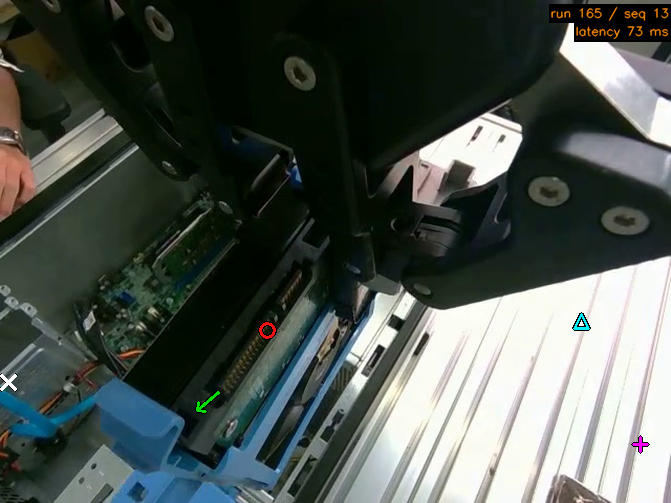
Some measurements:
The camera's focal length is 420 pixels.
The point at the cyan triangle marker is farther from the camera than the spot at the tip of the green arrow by 40.8 cm.
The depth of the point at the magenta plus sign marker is 44.0 cm.
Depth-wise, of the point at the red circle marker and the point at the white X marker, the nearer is the point at the red circle marker.
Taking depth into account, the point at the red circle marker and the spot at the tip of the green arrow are 2.7 cm apart.
